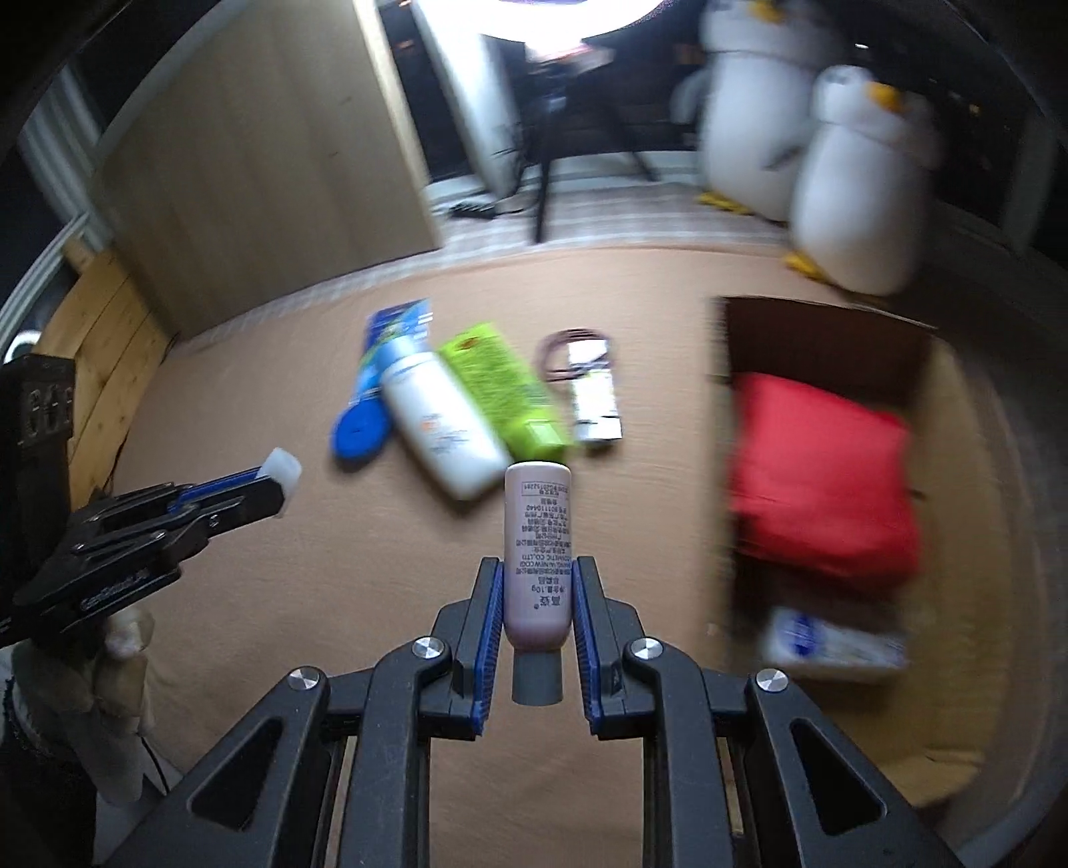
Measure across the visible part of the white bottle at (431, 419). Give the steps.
Physical span ≈ 4.8 cm
Edge pixels: (406, 438), (466, 394)
Span in the image = sqrt((466 - 406)^2 + (438 - 394)^2) = 74 px
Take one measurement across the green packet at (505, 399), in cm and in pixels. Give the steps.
Physical span ≈ 4.3 cm
Edge pixels: (485, 415), (536, 377)
Span in the image = sqrt((536 - 485)^2 + (415 - 377)^2) = 64 px
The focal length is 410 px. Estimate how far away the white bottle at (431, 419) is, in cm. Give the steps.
Depth = focal length * physical span / span in the image = 410 * 4.8 / 74 = 26.6 cm
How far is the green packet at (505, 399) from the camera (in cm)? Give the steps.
Depth = focal length * physical span / span in the image = 410 * 4.3 / 64 = 27.5 cm
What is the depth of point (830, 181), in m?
0.20
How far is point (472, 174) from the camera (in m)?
0.45
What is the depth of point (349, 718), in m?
0.06
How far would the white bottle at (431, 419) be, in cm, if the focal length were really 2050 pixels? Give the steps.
Depth = focal length * physical span / span in the image = 2050 * 4.8 / 74 = 133.0 cm
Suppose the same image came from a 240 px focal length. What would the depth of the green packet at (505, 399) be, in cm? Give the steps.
Depth = focal length * physical span / span in the image = 240 * 4.3 / 64 = 16.1 cm
